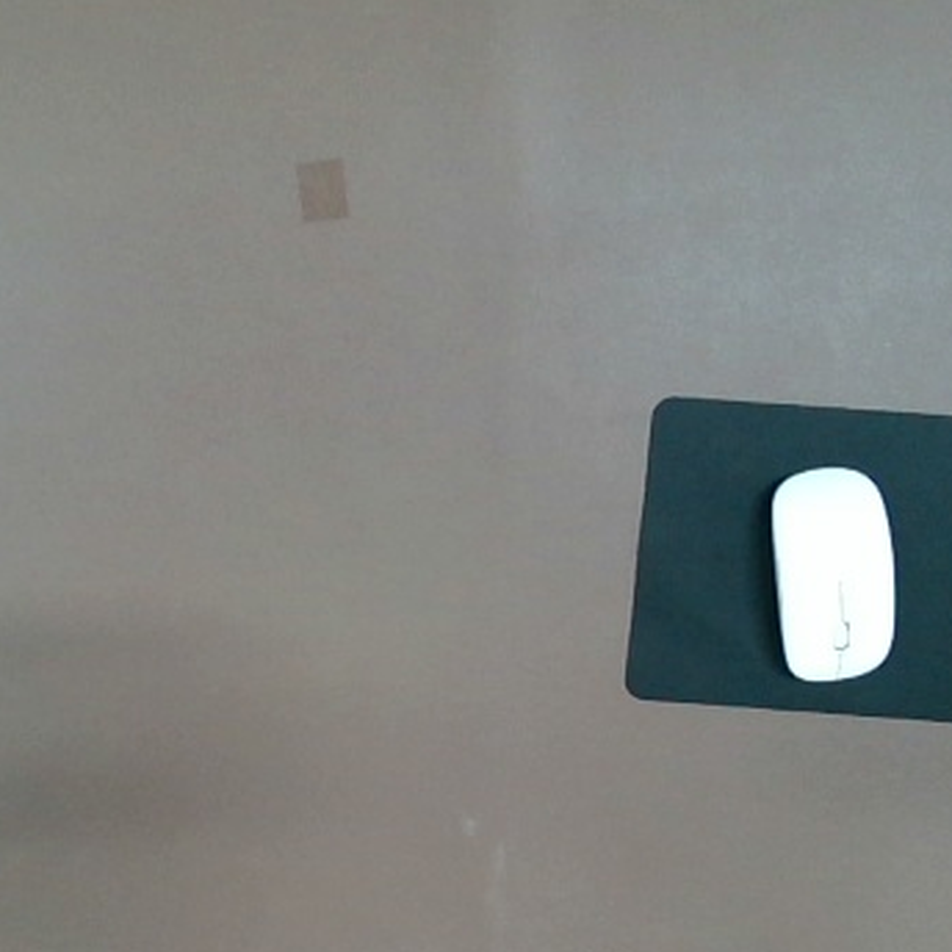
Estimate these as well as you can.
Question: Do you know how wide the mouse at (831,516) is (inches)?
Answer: My estimate is 2.4 in.

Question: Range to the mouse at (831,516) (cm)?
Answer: It's 54.5 cm away.

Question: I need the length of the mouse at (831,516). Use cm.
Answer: I make the mouse at (831,516) about 11.1 cm.

